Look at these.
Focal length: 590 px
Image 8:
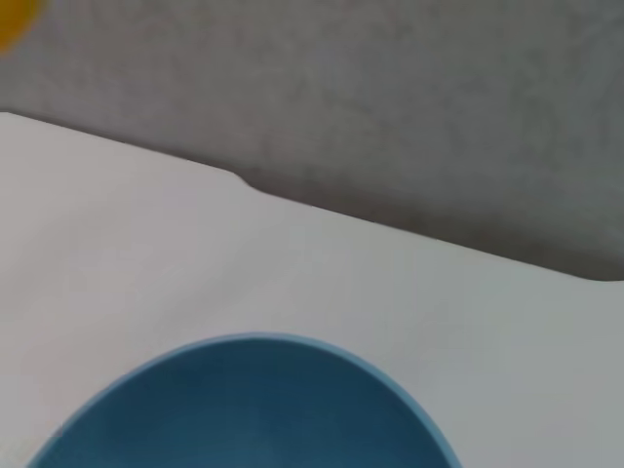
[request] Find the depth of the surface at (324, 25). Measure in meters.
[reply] about 0.504 meters
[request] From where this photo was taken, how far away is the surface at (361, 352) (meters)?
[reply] about 0.400 meters
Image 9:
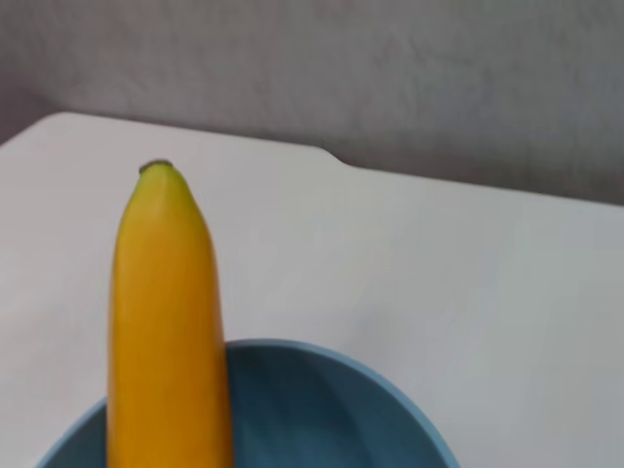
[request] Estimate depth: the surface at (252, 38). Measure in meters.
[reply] about 0.549 meters
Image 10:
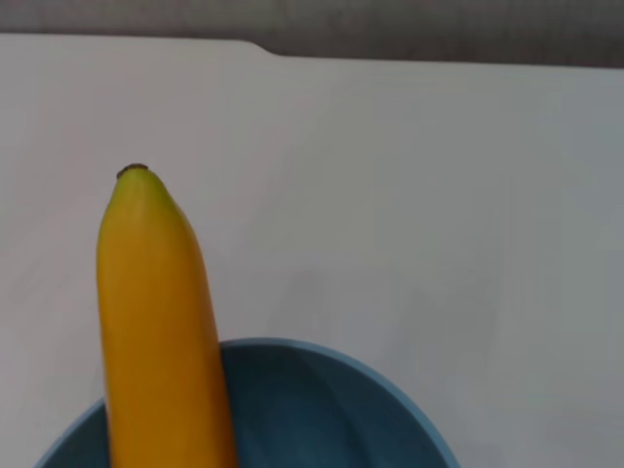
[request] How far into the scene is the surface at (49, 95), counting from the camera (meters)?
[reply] about 0.548 meters
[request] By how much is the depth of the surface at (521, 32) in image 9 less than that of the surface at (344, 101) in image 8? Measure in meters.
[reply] 0.092 meters
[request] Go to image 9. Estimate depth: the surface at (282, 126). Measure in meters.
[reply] about 0.607 meters
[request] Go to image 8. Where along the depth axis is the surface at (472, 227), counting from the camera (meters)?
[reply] about 0.556 meters
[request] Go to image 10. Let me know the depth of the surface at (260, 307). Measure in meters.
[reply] about 0.318 meters
